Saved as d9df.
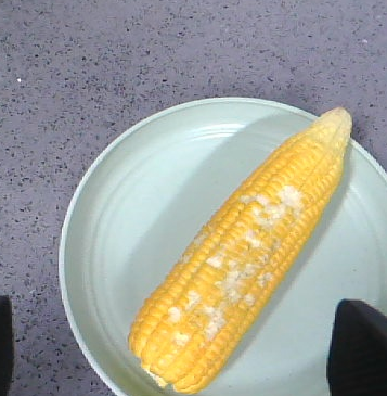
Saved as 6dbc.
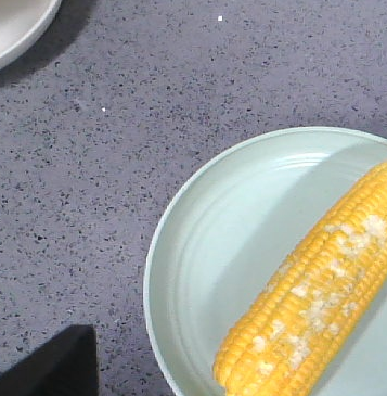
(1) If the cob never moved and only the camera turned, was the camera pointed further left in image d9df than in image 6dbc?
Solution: No
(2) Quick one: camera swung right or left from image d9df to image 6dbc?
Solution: Left
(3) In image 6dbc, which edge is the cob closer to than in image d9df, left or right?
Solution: Right
